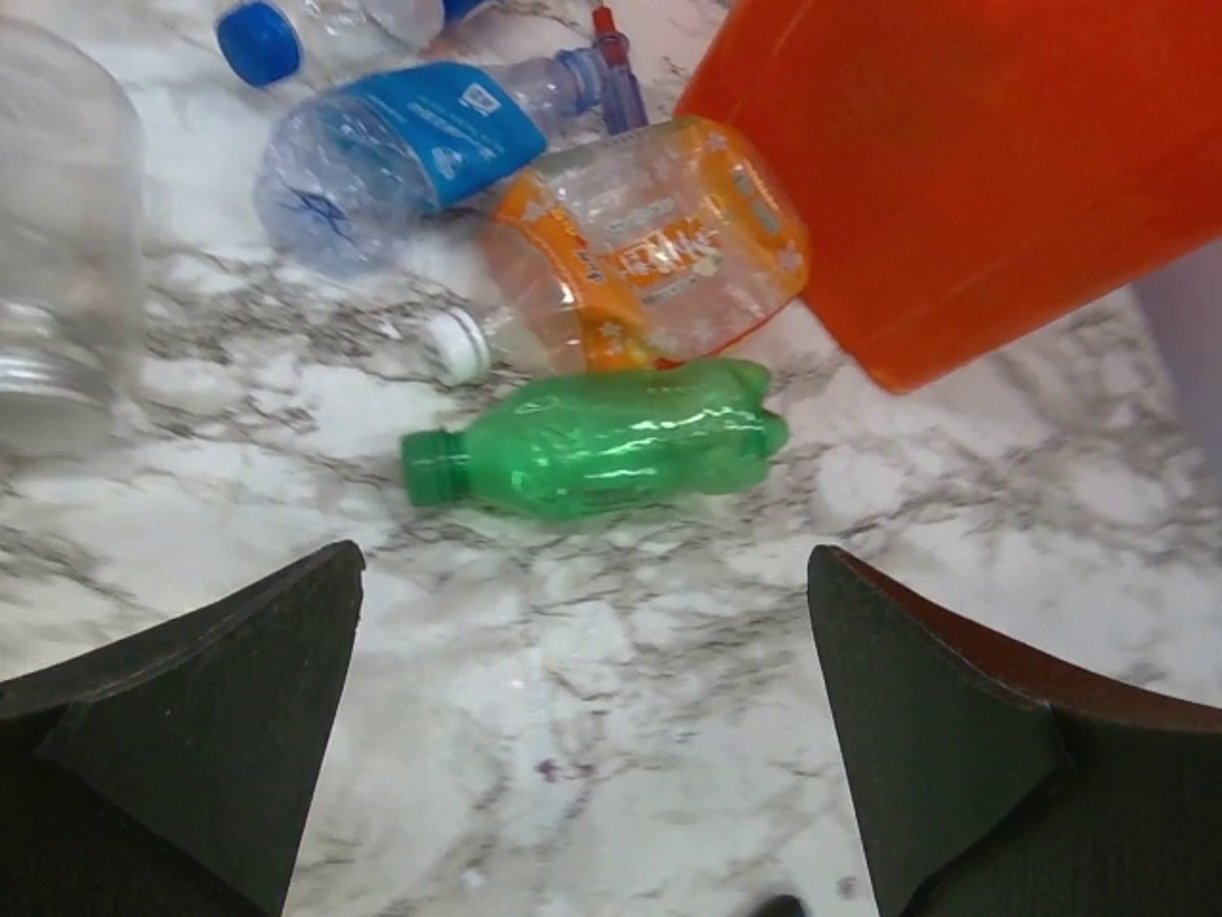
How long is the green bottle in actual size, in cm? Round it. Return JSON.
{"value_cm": 16}

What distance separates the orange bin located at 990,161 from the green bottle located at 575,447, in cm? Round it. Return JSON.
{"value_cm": 23}

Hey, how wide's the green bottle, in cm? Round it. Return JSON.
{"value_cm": 6}

